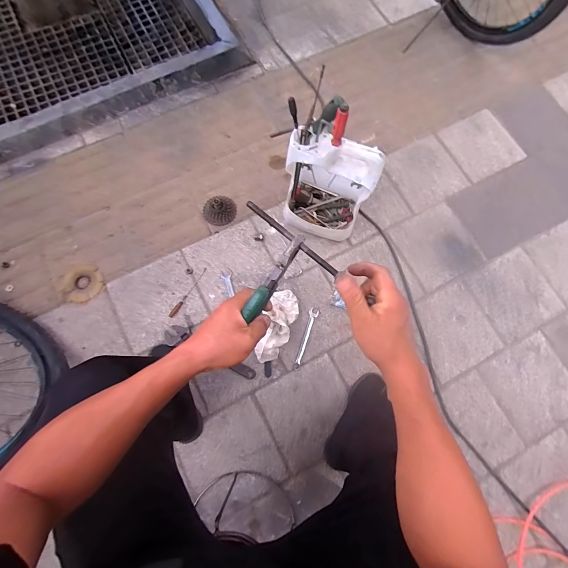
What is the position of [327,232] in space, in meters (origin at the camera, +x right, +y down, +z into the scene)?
(0.137, -0.161, 0.988)

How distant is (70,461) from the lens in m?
0.342

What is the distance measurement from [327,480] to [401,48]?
153.2 centimetres

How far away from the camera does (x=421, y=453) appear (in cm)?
36.6

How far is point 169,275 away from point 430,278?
2.720 feet

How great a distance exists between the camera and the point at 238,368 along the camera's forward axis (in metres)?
0.913

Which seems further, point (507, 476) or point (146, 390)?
point (507, 476)

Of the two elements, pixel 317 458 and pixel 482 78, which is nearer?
pixel 317 458

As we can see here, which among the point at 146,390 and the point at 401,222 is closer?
the point at 146,390

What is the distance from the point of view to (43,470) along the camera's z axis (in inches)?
12.99

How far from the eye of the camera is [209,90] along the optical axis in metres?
1.166

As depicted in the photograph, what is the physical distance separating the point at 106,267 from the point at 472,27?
1.590 meters

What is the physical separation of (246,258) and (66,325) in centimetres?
56.5

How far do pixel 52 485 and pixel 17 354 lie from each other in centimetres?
75.1

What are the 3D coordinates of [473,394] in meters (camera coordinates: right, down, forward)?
(0.561, 0.326, 0.929)

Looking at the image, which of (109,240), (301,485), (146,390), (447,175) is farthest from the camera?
(447,175)

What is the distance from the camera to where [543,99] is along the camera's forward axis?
118.5 cm

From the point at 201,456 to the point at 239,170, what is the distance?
2.912ft

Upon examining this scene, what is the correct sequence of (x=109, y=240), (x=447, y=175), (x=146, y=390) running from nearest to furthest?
(x=146, y=390)
(x=109, y=240)
(x=447, y=175)

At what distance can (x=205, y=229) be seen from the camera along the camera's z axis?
102.3 centimetres

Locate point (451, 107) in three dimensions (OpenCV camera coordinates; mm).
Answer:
(628, -659, 1174)

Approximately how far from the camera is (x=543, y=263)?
1.038 metres

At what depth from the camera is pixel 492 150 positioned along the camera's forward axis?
3.772 ft
